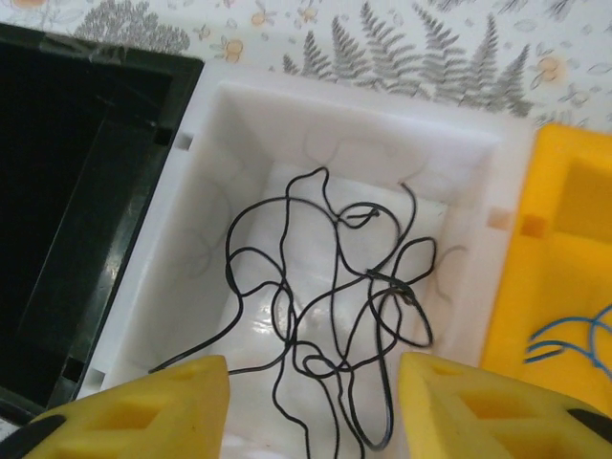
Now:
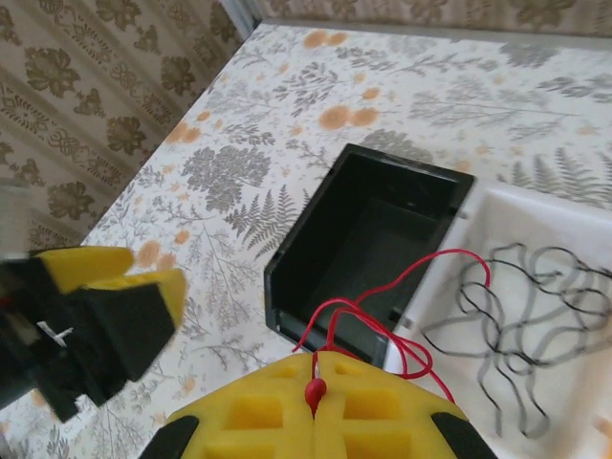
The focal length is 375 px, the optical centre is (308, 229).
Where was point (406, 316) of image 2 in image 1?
[92, 364]
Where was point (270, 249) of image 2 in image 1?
out of view
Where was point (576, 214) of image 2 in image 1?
[369, 113]
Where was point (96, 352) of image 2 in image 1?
out of view
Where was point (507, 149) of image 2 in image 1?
[294, 14]
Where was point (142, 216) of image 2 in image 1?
out of view
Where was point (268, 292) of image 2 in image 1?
out of view
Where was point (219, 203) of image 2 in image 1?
out of view
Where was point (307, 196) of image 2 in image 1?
hidden
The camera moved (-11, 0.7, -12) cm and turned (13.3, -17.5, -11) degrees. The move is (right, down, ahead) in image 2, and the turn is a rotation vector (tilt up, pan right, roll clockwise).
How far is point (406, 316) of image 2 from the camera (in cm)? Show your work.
In image 1: (92, 364)
Lens distortion: small
Without the rotation = (92, 364) rotated by (-13.3, 17.5, 11) degrees = (184, 413)
Disparity in x = 184 - 406 = -222 px
Pixels from centre = 184 - 308 = -124 px
Depth = (focal length * move right - pixels from centre * move ahead) / disparity = (375 * (-11) - (-124) * (-12)) / (-222) = (-4125 - 1488) / (-222) = -5613 / (-222) = 25.3 cm
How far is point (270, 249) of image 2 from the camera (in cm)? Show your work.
In image 1: out of view, so can't triangulate
Depth ≈ 42.2 cm
